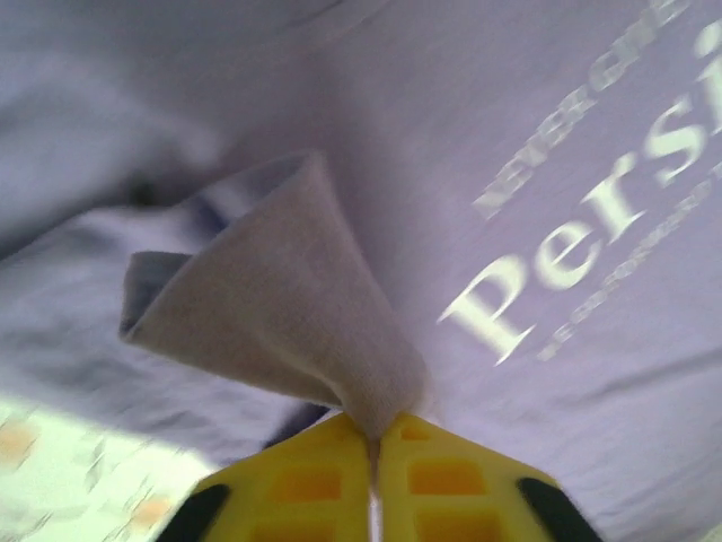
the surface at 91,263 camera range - 119 mm
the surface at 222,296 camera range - 85 mm
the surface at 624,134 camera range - 163 mm
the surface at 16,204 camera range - 107 mm
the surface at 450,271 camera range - 162 mm
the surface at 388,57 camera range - 121 mm
